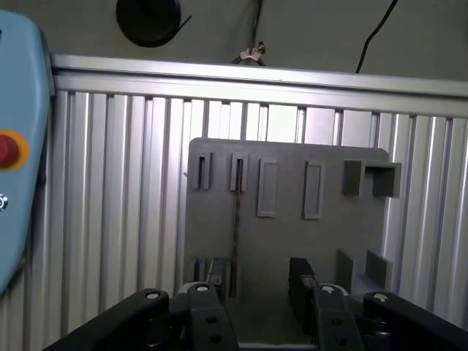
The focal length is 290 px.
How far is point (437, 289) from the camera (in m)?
0.312
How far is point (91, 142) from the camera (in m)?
0.296
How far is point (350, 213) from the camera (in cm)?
29.9
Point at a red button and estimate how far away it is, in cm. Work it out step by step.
Position in the image: (9, 145)
Edge pixels: (9, 137), (9, 166)
Size in pixels = 166 - 137 = 29 px
True size ≈ 2.6 cm
Depth = focal length × true size / size in pixels = 290 × 2.6 / 29 = 26.0 cm
